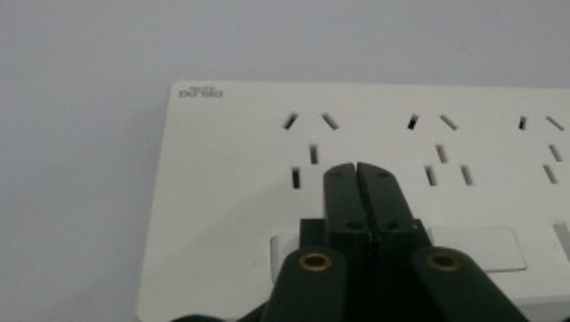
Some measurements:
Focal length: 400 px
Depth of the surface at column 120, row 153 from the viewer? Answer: Roughly 15.6 cm.
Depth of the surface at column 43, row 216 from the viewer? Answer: Roughly 13.9 cm.
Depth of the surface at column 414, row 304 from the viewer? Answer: Roughly 6.9 cm.
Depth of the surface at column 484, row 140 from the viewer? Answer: Roughly 13.7 cm.
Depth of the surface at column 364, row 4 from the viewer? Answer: Roughly 22.8 cm.
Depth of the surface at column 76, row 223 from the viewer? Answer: Roughly 13.8 cm.
